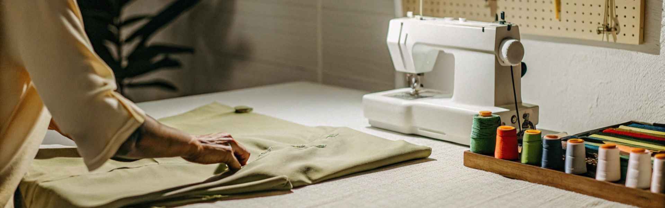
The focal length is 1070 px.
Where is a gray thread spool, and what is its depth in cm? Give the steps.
Pixel: (639, 169)
Endpoints: (637, 188), (640, 148)
Apparent size = √((640 - 637)² + (188 - 148)²) = 40 px
Real size ≈ 6.8 cm
Distance = focal length × real size / apparent size = 1070 × 6.8 / 40 = 181.9 cm
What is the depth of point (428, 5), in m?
2.818
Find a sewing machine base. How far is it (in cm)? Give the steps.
Pixel: (434, 113)
Endpoints: (364, 109), (537, 120)
Apparent size = √((537 - 364)² + (120 - 109)²) = 173 px
Real size ≈ 39.0 cm
Distance = focal length × real size / apparent size = 1070 × 39.0 / 173 = 241.2 cm
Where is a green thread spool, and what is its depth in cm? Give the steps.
Pixel: (484, 132)
Endpoints: (480, 153), (488, 111)
Apparent size = √((488 - 480)² + (153 - 111)²) = 43 px
Real size ≈ 8.4 cm
Distance = focal length × real size / apparent size = 1070 × 8.4 / 43 = 209.0 cm
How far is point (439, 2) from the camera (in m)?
2.784
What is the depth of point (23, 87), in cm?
191.0
